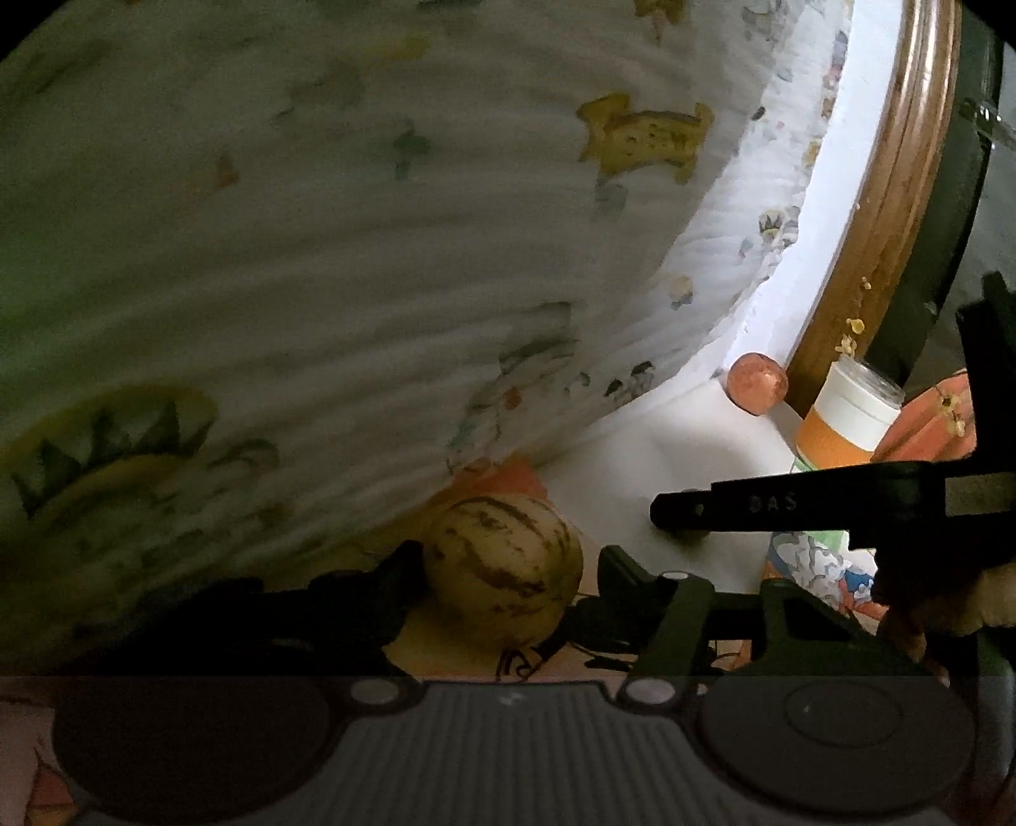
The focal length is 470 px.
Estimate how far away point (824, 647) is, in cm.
6.0
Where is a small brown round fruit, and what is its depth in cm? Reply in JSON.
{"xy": [756, 382], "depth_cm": 41.0}
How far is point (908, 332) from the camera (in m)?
0.494
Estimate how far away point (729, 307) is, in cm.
25.2
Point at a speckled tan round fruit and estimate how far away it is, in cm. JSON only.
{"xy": [502, 560], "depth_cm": 12.8}
